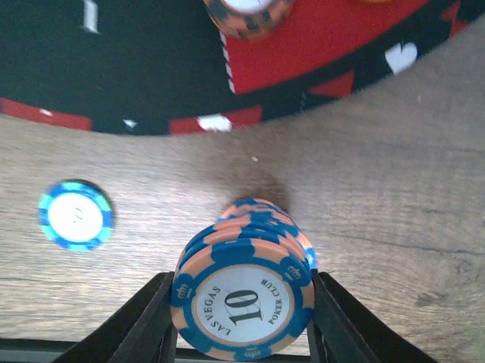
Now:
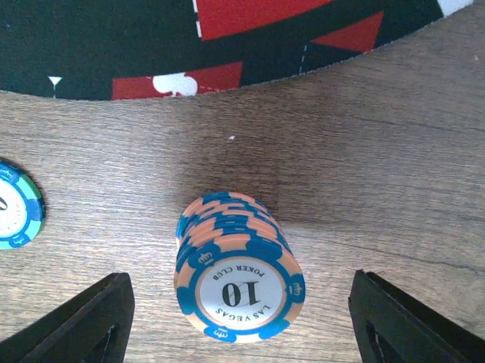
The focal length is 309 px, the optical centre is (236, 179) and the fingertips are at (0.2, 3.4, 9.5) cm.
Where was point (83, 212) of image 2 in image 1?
[143, 220]
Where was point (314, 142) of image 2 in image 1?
[313, 159]
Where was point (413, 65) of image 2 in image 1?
[378, 104]
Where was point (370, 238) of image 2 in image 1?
[359, 230]
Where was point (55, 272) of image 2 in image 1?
[117, 270]
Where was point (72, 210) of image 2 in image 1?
[134, 218]
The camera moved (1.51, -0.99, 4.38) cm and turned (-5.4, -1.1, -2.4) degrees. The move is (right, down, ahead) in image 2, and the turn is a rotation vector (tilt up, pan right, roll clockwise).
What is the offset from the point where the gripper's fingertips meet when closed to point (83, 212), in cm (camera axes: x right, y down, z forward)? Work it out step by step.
Match in image 1: (143, 220)
Lens distortion: small
With the camera's turn undone = (143, 220) rotated by (5.4, 1.1, 2.4) degrees = (149, 187)
Parallax in x = 149 - 83 = 66 px
Pixels from centre = 149 - 236 = -87 px
Depth = (focal length · move right - pixels from centre · move ahead) / parallax = (309 · 1.51 - (-87) · 4.38) / 66 = (466.59 - (-381.06)) / 66 = 847.65 / 66 = 12.8 cm
Right of the camera = (x - centre x) · depth / focal length = (83 - 236) · 12.8 / 309 = -6.3 cm
Down from the camera = (y - centre y) · depth / focal length = (212 - 179) · 12.8 / 309 = 1.4 cm
From the fingertips = (right, down, depth) - fingertips = (-6.3, 1.4, 12.8) - (0.2, 3.4, 9.5) = (-6.5, -2.0, 3.3) cm
Between the fingers? no
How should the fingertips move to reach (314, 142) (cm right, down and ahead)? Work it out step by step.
Match in image 1: (313, 159)
Lens distortion: small
With the camera's turn undone = (313, 159) rotated by (5.4, 1.1, 2.4) degrees = (322, 133)
Parallax in y = 133 - 142 = -9 px, too small to triangulate
Estimated depth ≈ 11.6 cm
Right of the camera = (x - centre x) · depth / focal length = (314 - 236) · 11.6 / 309 = 2.9 cm
Down from the camera = (y - centre y) · depth / focal length = (142 - 179) · 11.6 / 309 = -1.4 cm
From the fingertips = (right, down, depth) - fingertips = (2.9, -1.4, 11.6) - (0.2, 3.4, 9.5) = (2.7, -4.8, 2.1) cm
Between the fingers? no
